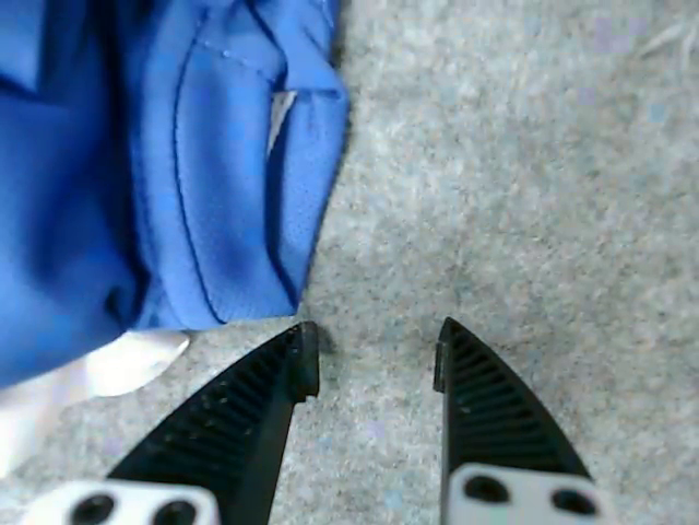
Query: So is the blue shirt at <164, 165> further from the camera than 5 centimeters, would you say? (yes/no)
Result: Yes.
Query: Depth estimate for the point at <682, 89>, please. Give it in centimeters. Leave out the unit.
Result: 11.0
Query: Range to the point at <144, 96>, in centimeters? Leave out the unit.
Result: 9.2
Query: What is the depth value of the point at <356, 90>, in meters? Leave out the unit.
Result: 0.111
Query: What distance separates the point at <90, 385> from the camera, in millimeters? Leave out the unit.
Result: 102
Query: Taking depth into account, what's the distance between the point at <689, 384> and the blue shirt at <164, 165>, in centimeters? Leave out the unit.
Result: 13.6
